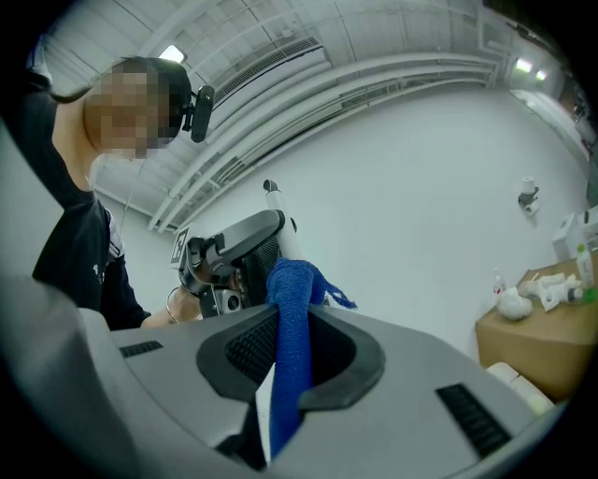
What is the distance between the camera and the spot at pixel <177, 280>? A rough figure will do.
Approximately 171 cm
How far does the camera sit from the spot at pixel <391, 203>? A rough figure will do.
Approximately 78 cm
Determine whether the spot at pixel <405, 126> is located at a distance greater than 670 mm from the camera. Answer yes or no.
Yes
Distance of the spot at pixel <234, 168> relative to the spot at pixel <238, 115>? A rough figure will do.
Approximately 61 cm
